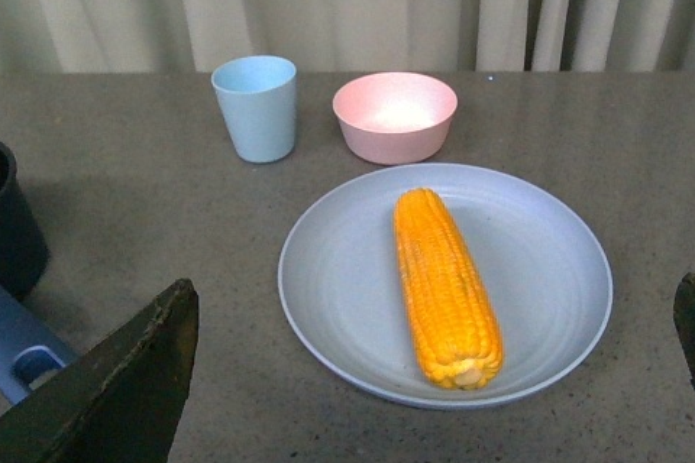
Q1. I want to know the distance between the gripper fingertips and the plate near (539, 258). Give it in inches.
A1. 13.4 in

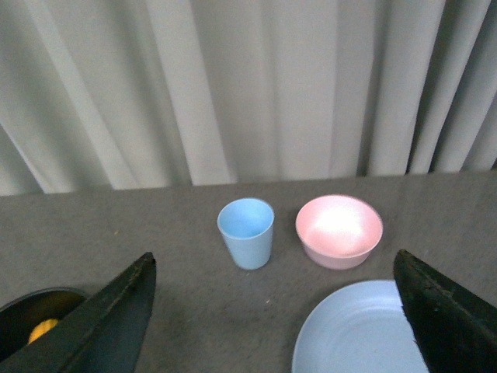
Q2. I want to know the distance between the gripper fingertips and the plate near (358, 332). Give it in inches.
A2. 12.3 in

